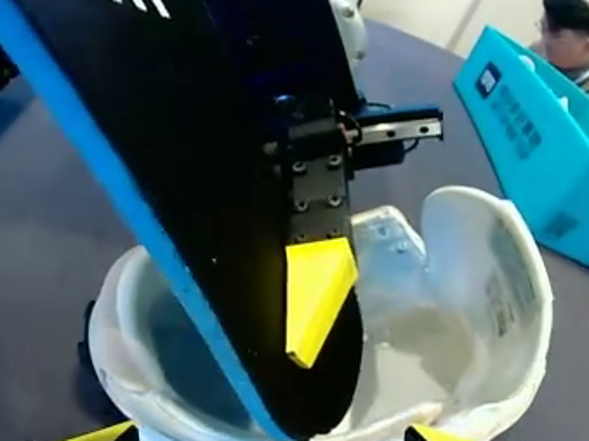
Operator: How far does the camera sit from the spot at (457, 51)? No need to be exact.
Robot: Around 187 cm.
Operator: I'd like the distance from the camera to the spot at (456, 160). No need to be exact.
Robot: That's 43 cm.
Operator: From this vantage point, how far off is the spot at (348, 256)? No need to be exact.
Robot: I'd say 11 cm.
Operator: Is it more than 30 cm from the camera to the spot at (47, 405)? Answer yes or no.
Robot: no
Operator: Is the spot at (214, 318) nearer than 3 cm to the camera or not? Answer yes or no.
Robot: no
